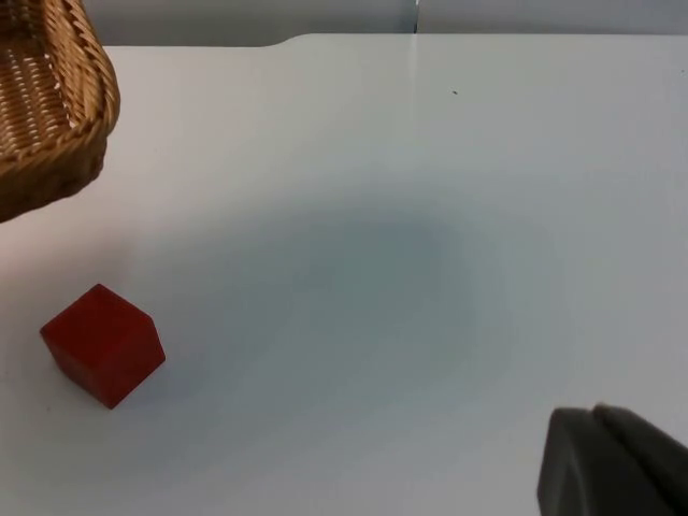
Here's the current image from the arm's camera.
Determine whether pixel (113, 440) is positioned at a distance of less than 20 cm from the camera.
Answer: no
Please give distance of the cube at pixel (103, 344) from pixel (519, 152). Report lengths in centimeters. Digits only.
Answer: 40.8
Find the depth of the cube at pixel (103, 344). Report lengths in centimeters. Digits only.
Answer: 40.3
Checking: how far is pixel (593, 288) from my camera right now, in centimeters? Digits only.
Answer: 50.3
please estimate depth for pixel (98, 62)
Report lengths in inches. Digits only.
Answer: 14.5
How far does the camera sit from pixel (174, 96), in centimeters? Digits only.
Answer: 66.7
